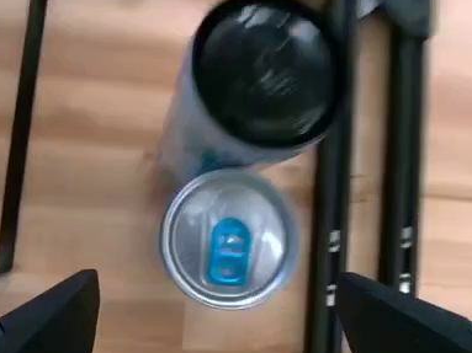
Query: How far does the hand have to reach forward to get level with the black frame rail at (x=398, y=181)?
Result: roughly 190 mm
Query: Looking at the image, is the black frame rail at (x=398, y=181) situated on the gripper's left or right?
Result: right
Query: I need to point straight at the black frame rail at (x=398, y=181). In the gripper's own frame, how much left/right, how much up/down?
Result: 144 mm to the right, 23 mm down
